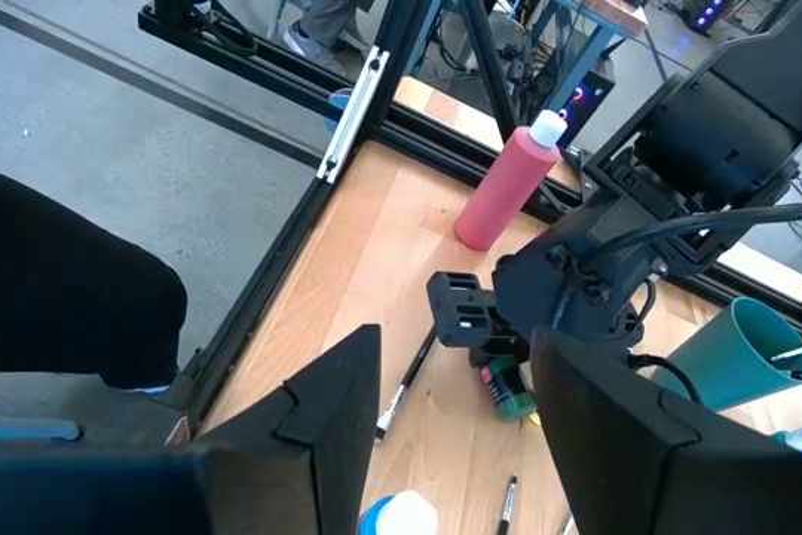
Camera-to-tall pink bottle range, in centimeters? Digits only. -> 44.4
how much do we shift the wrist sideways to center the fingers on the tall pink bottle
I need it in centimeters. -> right 9.2
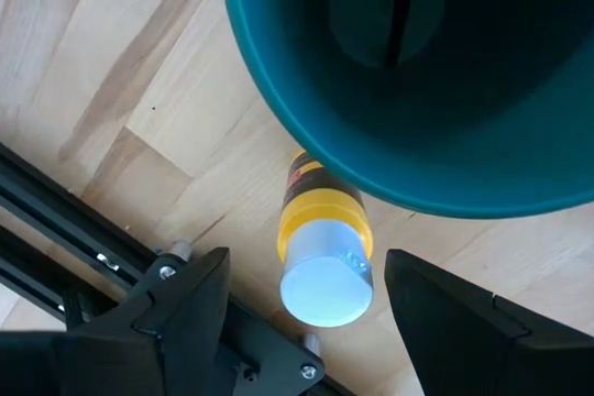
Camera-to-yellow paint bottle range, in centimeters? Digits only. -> 10.8
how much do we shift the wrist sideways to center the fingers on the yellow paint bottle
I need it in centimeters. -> right 0.6
